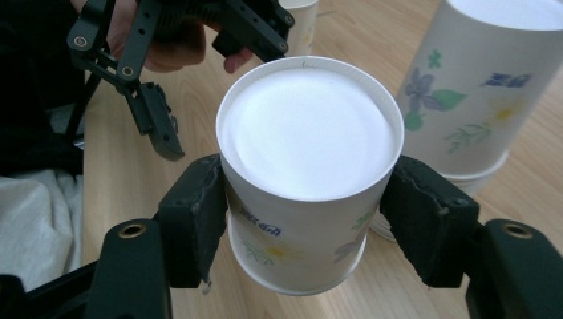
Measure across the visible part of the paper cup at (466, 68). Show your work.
Real size ≈ 6.1 cm
Edge pixels: (421, 42), (533, 108)
Size in pixels = √((533 - 421)² + (108 - 42)²) = 130 px
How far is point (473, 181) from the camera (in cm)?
16.7
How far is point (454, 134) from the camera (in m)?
0.145
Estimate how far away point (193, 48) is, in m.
0.218
